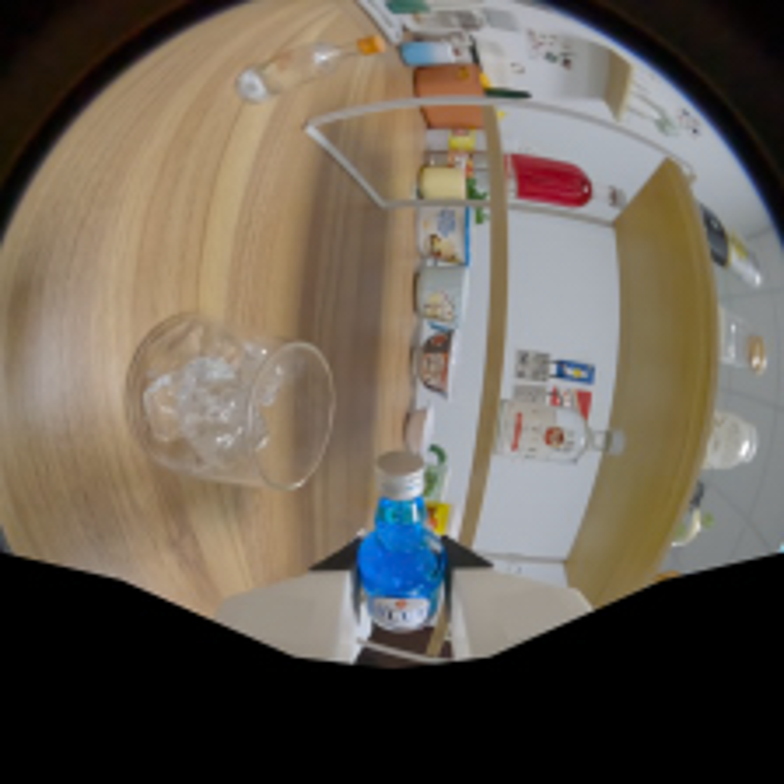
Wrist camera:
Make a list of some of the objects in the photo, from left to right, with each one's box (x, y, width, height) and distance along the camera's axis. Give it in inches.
1. clear glass cup: [126, 315, 210, 175]; 3.8 in
2. ceramic mug: [406, 406, 28, 49]; 24.1 in
3. ceramic mug: [413, 329, 45, 70]; 22.0 in
4. ceramic mug: [416, 266, 53, 63]; 21.2 in
5. yellow cup: [420, 168, 46, 32]; 20.0 in
6. ceramic mug: [420, 206, 49, 60]; 20.0 in
7. clear glass bottle: [494, 399, 132, 63]; 6.8 in

